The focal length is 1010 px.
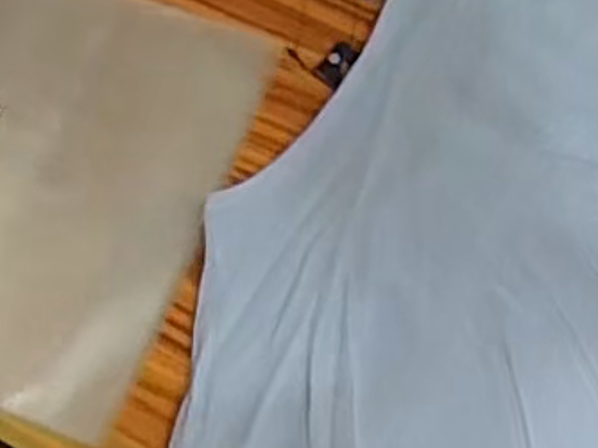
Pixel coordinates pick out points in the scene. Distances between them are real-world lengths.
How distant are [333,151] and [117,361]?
151 millimetres

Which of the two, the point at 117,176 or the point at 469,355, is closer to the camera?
the point at 469,355

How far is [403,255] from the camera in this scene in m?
0.505

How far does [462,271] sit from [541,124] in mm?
92

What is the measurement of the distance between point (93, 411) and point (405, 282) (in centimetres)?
16.2

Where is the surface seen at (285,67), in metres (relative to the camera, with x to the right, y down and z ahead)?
(-0.007, -0.084, 0.541)

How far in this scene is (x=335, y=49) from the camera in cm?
54.5

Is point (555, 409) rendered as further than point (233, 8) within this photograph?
No

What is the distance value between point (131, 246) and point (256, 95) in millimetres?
102

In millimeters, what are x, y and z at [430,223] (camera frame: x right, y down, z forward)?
(67, 0, 509)

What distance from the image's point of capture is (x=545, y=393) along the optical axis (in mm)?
476

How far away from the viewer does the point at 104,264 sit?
527mm

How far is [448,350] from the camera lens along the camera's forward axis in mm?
488

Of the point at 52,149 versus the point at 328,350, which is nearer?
the point at 328,350

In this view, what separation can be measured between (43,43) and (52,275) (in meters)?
0.130

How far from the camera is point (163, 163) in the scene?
538mm

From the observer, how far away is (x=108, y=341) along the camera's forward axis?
51.3 centimetres

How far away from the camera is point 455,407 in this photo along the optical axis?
18.84 inches

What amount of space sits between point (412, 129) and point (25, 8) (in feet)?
0.743

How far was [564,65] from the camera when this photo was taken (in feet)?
1.762

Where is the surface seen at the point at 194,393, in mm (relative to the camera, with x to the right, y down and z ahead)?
(-49, 80, 490)
